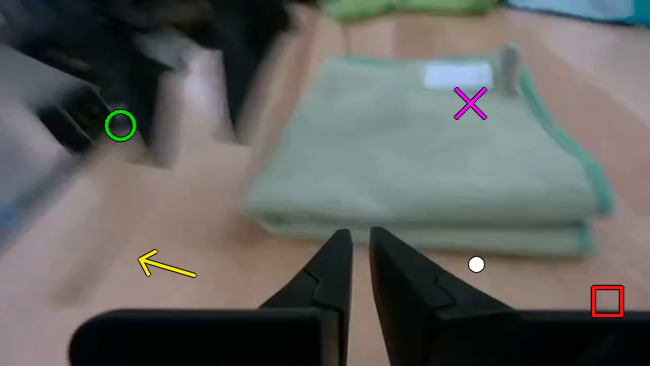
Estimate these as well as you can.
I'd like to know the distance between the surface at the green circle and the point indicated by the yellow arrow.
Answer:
0.206 m
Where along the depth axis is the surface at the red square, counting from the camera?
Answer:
0.130 m
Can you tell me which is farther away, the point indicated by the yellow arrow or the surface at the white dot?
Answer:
the point indicated by the yellow arrow
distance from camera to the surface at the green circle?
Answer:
0.336 m
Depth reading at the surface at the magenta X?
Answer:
0.232 m
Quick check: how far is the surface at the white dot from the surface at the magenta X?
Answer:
0.129 m
